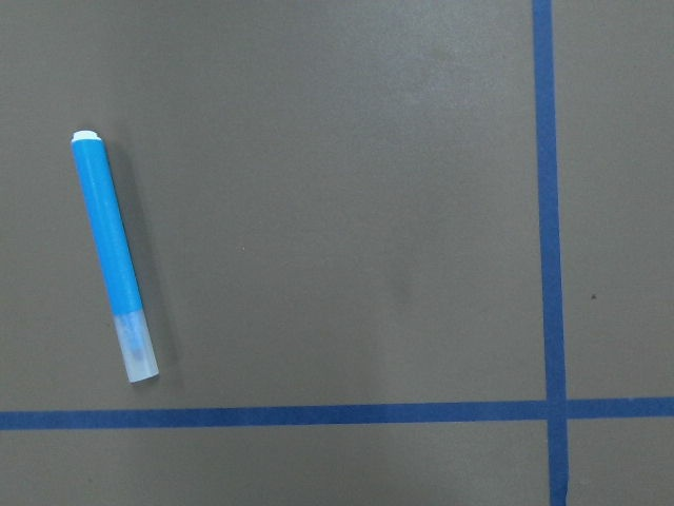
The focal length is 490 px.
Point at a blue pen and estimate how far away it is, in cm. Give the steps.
Pixel: (87, 147)
Edges: (84, 131), (144, 378)
Size in the image = √((144 - 84)² + (378 - 131)²) = 254 px
Actual size ≈ 13.3 cm
Distance from the camera = focal length × actual size / size in the image = 490 × 13.3 / 254 = 25.7 cm
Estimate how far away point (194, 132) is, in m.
0.262
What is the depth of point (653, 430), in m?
0.247
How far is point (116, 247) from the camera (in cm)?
25.2
